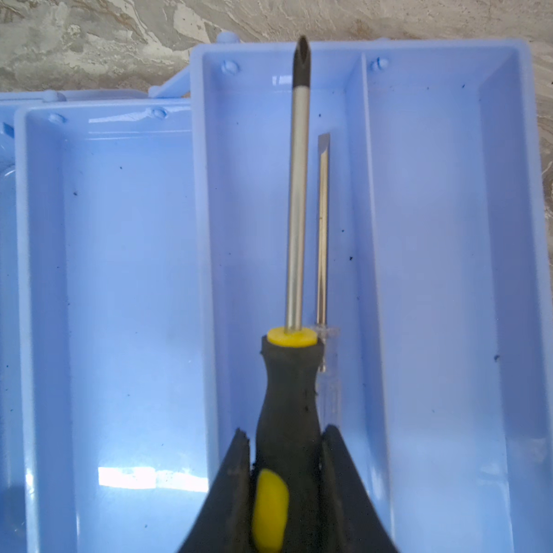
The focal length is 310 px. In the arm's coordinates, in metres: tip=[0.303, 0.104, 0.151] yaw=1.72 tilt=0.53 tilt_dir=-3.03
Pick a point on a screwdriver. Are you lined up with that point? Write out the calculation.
Screwdriver: at (287, 496)
Spot straight below the gripper: (273, 447)
Gap right in the picture ≈ 0.003 m
Gap up in the picture ≈ 0.000 m
Picture right, in the arm's axes = (cos(yaw), sin(yaw)) = (cos(1.72), sin(1.72)) = (-0.149, 0.989)
Picture up, in the arm's axes = (-sin(yaw), cos(yaw)) = (-0.989, -0.149)
Move = gap right × picture right + gap up × picture up = 0.003 × (-0.149, 0.989) + 0.000 × (-0.989, -0.149) = (0.000, 0.003) m
New position = tip + move = (0.303, 0.104) + (0.000, 0.003) = (0.303, 0.107) m
Distance to move = √(0.000² + 0.003²) = 0.003 m
Lined up (within 0.02 m)? 0.003 < 0.02, so yes
